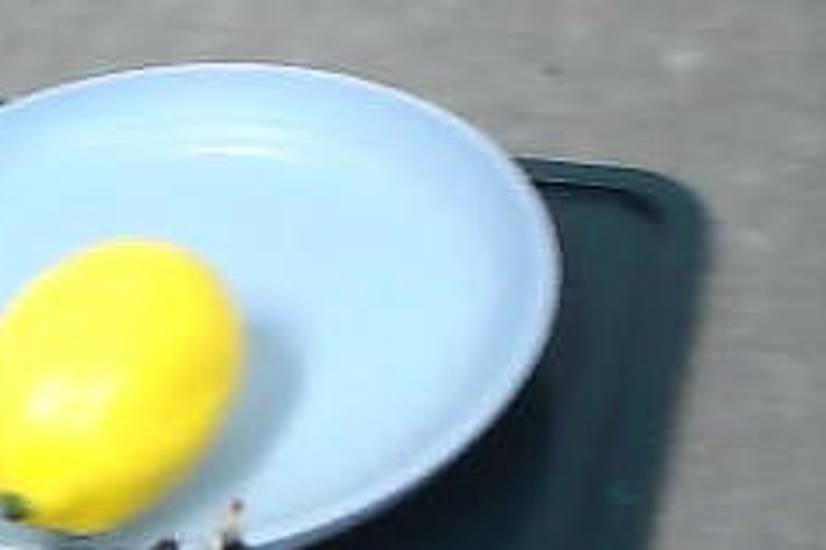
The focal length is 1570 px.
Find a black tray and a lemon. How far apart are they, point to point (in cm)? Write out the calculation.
Black tray: at (516, 544), depth ≈ 35.5 cm
Lemon: at (106, 376), depth ≈ 34.4 cm
Difference in the image plane ≈ 9.9 cm
Depth difference = 35.5 - 34.4 = 1.1 cm
Distance = √(difference in the image plane² + depth difference²) = √(9.9² + 1.1²) = 10.0 cm
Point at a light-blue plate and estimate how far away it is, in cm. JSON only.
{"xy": [386, 246], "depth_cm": 42.8}
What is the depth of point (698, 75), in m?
0.49
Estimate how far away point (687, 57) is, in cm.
50.0
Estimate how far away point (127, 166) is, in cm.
46.9
